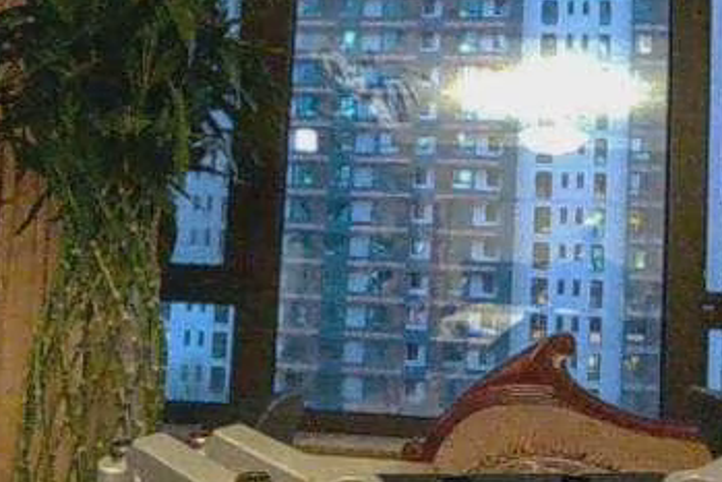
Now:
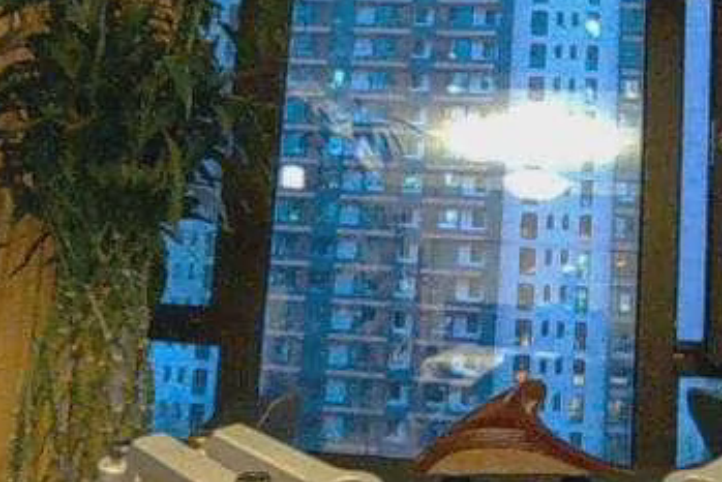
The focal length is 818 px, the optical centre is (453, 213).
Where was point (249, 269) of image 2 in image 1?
[262, 229]
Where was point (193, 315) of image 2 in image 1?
[206, 275]
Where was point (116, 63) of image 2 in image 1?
[115, 7]
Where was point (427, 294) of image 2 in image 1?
[443, 255]
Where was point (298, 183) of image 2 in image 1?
[312, 146]
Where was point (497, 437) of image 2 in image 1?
[524, 393]
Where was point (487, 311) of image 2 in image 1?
[503, 270]
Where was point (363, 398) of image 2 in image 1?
[381, 358]
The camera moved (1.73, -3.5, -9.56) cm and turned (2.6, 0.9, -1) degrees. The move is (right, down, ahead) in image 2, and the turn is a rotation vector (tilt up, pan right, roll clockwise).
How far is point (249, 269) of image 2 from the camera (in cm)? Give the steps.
Same point in image 1: (262, 229)
Lens distortion: small
Corrected for the turn = (262, 229) rotated by (-2.6, -0.9, 1) degrees = (247, 263)
Shift in y = 263 - 269 = -6 px, too small to triangulate
Depth ~ 270.5 cm
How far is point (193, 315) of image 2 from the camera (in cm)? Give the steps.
Same point in image 1: (206, 275)
Lens distortion: small
Corrected for the turn = (206, 275) rotated by (-2.6, -0.9, 1) degrees = (189, 308)
Shift in y = 308 - 315 = -7 px, too small to triangulate
Depth ~ 269.7 cm
